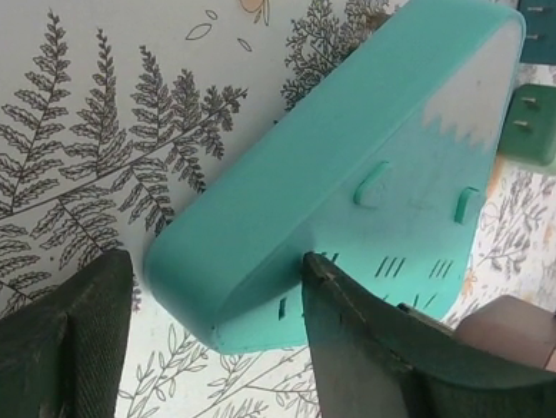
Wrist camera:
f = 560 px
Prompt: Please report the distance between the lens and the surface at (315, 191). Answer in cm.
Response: roughly 14.6 centimeters

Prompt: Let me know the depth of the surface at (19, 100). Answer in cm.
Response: roughly 11.6 centimeters

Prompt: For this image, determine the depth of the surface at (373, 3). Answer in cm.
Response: roughly 20.5 centimeters

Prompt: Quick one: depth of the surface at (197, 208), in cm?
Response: roughly 15.2 centimeters

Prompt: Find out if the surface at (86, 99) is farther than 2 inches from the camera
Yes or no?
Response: yes

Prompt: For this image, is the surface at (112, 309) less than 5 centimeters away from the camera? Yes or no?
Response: no

